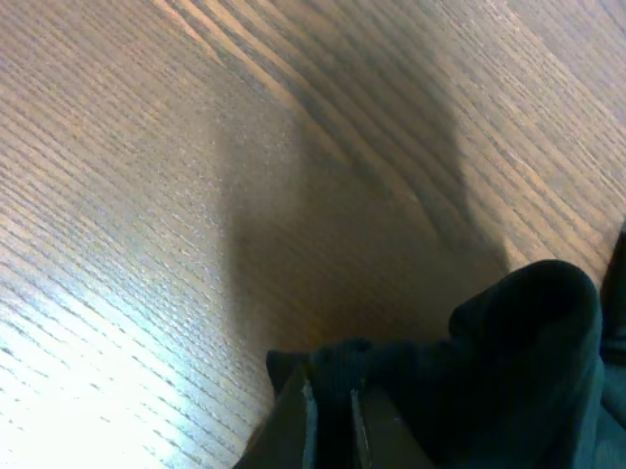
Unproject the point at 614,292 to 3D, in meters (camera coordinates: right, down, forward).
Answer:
(0.181, 0.035, 0.243)

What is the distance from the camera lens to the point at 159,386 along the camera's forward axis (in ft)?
0.60

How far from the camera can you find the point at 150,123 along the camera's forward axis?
0.628ft

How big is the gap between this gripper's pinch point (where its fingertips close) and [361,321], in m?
0.12

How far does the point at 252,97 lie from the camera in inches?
8.00

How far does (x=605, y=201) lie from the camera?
25.1 cm

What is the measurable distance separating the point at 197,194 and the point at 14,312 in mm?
85

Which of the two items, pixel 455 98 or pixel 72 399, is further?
pixel 455 98

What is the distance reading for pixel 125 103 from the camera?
0.19 meters

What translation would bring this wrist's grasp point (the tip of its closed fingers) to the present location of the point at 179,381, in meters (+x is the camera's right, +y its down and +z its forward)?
(-0.062, 0.030, 0.091)

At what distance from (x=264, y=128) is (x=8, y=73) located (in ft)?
0.35

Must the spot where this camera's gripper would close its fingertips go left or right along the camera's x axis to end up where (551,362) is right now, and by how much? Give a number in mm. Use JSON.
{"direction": "right", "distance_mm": 98}

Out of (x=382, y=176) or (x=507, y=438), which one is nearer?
(x=507, y=438)

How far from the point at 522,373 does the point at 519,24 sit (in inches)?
7.86

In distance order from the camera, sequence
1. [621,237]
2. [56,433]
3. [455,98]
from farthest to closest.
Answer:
[621,237] > [455,98] > [56,433]

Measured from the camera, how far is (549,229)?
23.9 centimetres

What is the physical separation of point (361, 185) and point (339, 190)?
1.2 cm

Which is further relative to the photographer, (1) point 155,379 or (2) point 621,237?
(2) point 621,237

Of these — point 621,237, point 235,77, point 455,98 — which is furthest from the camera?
point 621,237

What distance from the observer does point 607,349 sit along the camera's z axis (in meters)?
0.23

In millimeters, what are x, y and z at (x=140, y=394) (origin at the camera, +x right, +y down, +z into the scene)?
(-73, 68, 182)

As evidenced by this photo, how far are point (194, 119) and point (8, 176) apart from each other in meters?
0.08

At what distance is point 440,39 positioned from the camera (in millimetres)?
230

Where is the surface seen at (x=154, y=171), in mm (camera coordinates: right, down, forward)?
(-70, -28, 190)

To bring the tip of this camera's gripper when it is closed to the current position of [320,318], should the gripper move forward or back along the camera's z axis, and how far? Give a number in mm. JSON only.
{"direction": "forward", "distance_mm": 108}

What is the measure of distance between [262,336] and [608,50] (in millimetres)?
277

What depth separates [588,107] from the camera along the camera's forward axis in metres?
0.25
